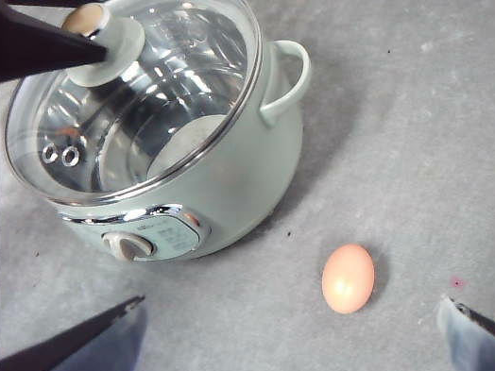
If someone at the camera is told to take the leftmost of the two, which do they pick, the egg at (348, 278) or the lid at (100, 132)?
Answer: the lid
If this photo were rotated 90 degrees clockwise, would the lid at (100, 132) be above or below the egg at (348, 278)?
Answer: above
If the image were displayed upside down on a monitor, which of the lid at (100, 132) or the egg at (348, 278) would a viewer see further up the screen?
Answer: the egg
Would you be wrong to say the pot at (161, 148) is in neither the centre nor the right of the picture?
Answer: no
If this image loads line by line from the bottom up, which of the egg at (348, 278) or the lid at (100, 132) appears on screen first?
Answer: the egg
